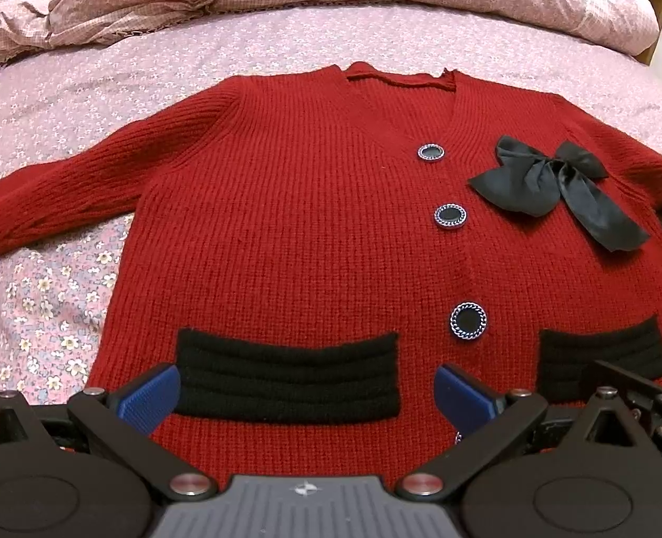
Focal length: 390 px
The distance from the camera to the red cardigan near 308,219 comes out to 25.0 cm.
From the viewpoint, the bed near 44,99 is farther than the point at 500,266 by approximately 17.5 cm.
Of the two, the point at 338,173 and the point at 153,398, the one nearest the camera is the point at 153,398.
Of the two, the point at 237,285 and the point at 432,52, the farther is the point at 432,52.
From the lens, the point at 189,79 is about 41.1 cm away.
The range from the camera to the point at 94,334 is 20.1 cm.
